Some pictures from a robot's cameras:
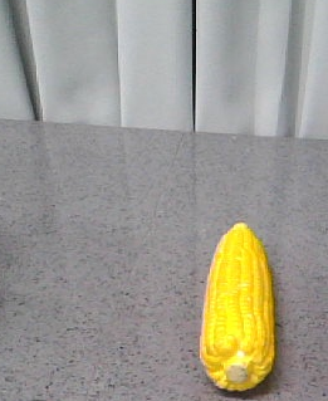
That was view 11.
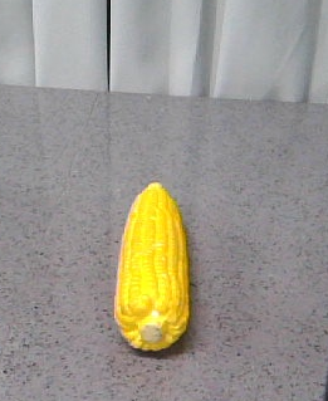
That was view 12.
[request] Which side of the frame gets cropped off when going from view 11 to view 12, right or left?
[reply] left
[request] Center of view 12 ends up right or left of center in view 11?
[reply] right
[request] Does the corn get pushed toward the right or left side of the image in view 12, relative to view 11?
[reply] left
